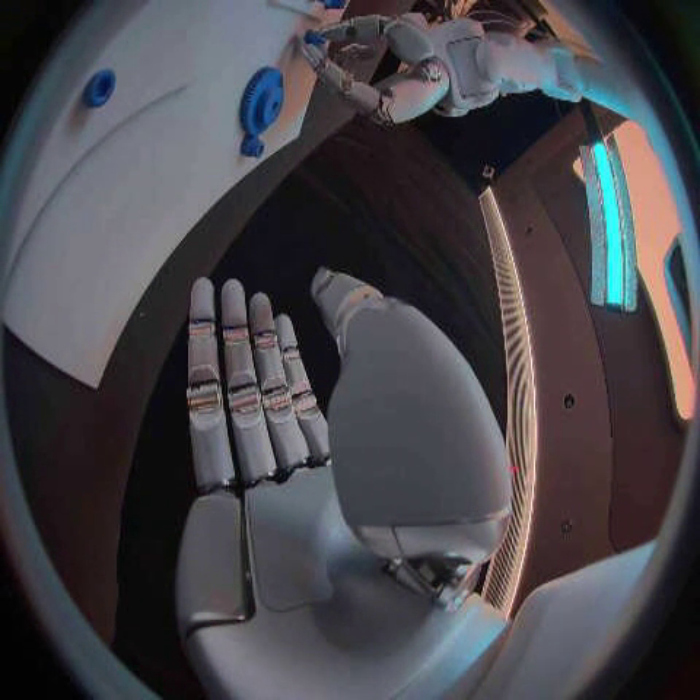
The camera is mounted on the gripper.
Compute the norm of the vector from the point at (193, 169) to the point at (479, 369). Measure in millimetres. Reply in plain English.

The point at (193, 169) and the point at (479, 369) sit about 1526 mm from each other.

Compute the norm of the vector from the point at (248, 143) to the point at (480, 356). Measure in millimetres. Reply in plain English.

The point at (248, 143) and the point at (480, 356) sit about 1536 mm from each other.

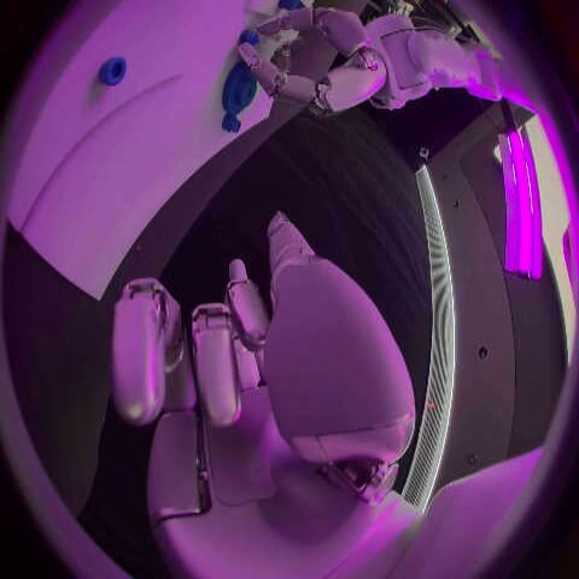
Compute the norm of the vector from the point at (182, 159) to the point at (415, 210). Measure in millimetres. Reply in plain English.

The point at (182, 159) and the point at (415, 210) sit about 2476 mm from each other.

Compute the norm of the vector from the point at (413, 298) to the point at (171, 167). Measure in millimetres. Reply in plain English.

The point at (413, 298) and the point at (171, 167) sit about 1661 mm from each other.

